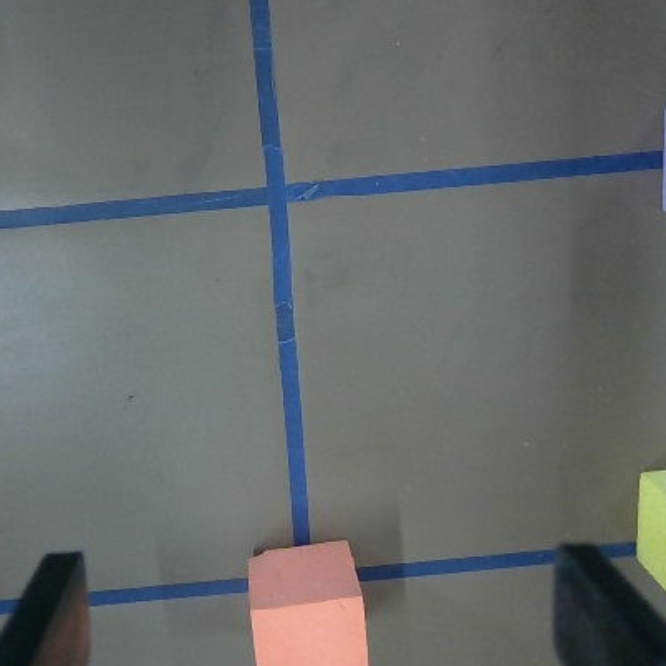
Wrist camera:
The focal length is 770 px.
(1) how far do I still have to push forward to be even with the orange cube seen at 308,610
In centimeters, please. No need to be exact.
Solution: 24
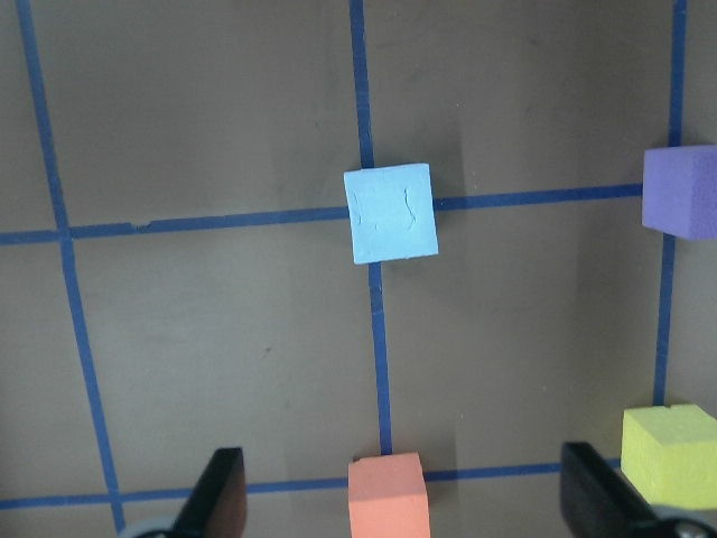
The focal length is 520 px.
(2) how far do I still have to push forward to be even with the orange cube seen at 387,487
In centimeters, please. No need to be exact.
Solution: 24
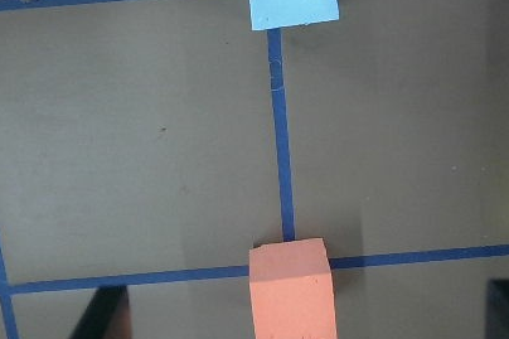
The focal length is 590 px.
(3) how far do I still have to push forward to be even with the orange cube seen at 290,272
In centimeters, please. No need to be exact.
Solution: 27
